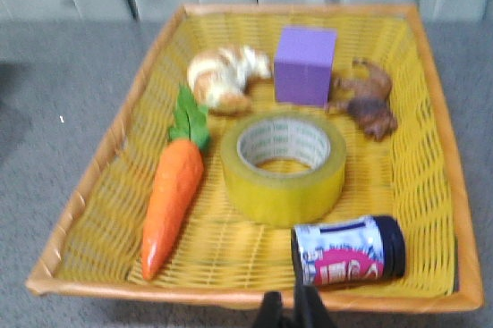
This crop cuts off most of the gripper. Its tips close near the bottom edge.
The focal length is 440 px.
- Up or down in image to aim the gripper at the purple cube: Up
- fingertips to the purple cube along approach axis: 38.8 centimetres
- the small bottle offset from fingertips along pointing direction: 18.4 centimetres
